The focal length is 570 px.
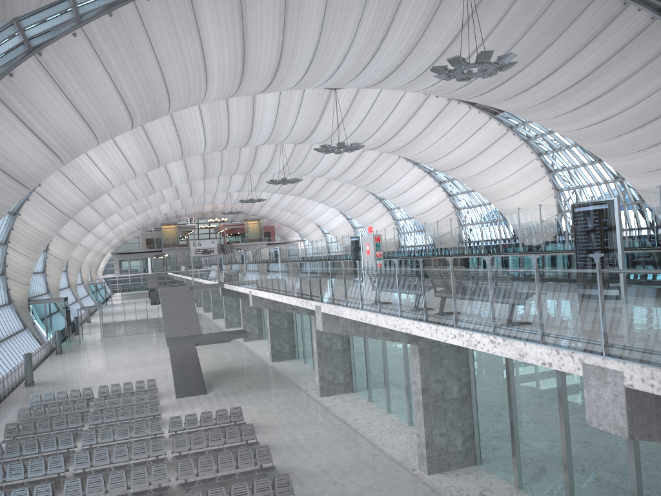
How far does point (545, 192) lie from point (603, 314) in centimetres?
5405

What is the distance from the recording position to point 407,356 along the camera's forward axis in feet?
66.7

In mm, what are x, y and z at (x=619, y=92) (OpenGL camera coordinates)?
(18345, 9900, -36354)

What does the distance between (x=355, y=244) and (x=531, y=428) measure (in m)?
10.1

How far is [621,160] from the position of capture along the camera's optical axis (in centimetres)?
4266

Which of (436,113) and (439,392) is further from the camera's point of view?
(436,113)

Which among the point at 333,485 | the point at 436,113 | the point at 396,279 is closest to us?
the point at 396,279

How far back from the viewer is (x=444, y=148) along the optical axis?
2135 inches

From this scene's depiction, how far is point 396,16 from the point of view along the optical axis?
29430mm

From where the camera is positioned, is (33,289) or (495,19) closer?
(495,19)

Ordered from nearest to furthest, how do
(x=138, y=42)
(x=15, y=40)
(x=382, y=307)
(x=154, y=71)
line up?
(x=382, y=307) < (x=15, y=40) < (x=138, y=42) < (x=154, y=71)

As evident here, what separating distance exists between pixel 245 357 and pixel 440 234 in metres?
19.6

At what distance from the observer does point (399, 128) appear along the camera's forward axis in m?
51.4

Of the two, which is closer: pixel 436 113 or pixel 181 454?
pixel 181 454

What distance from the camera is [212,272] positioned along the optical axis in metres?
37.3

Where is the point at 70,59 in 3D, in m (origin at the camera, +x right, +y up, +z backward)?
(-10.99, 7.94, -24.14)

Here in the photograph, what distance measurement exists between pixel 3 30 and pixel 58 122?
20.3 feet

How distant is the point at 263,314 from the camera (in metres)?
44.3

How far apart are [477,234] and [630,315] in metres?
13.7

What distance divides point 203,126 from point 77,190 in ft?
35.3

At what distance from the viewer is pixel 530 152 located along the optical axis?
53427 mm

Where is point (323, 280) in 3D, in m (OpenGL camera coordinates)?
(-0.19, -0.84, -14.69)

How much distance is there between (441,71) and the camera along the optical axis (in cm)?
2633
